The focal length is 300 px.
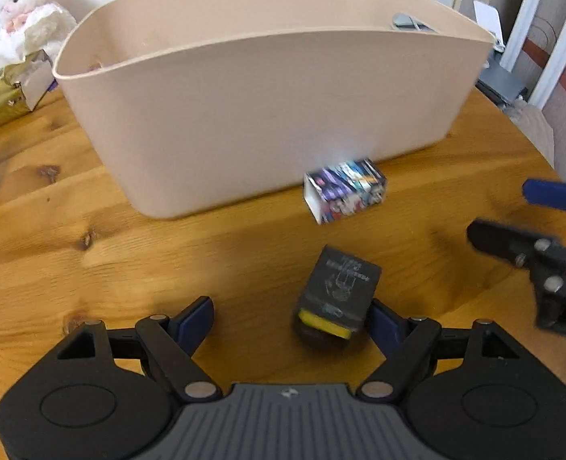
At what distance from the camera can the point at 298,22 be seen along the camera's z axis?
0.277 m

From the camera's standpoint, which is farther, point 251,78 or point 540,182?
point 540,182

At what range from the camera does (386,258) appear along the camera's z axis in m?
0.184

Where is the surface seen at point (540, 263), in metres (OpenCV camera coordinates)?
(0.111, 0.015, 0.094)

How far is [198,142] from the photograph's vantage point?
0.452 feet

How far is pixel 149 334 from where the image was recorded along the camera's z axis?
8.5cm

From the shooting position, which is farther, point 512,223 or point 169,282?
point 512,223

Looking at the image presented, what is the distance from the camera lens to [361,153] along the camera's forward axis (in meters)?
0.196

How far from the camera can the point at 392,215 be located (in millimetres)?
203

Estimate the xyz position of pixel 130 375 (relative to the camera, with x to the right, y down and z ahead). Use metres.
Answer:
(-0.037, 0.035, 0.060)

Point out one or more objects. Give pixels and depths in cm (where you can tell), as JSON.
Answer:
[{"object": "big beige plastic bin", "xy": [249, 100], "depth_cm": 12.6}, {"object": "white plush lamb", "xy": [27, 11]}, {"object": "colourful printed carton", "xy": [346, 195], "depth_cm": 18.4}]

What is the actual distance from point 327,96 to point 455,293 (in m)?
0.145

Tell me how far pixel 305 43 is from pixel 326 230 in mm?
118

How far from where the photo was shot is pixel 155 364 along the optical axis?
0.237 feet

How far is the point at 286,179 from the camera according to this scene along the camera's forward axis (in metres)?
0.192

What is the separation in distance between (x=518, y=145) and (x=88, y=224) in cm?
44.8

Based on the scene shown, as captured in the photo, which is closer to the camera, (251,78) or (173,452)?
(173,452)

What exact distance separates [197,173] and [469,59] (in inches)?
7.50
